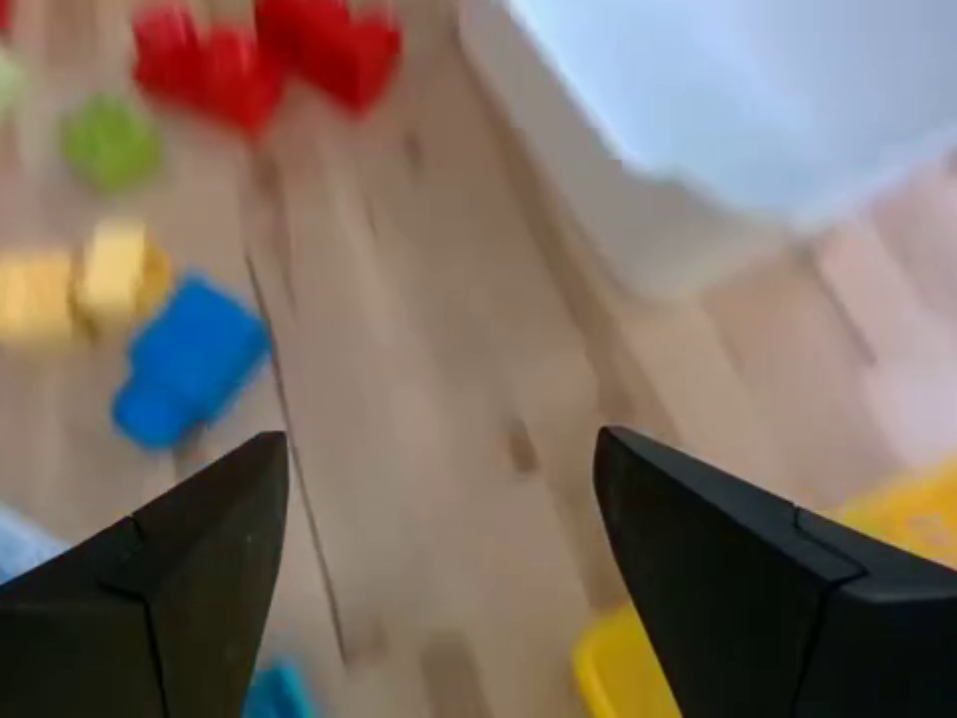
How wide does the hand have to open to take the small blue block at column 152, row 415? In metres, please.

Probably around 0.026 m.

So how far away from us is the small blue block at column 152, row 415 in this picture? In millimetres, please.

222 mm, roughly.

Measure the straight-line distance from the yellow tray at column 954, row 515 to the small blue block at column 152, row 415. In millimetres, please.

Around 262 mm.

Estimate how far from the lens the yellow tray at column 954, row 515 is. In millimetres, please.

Looks like 202 mm.

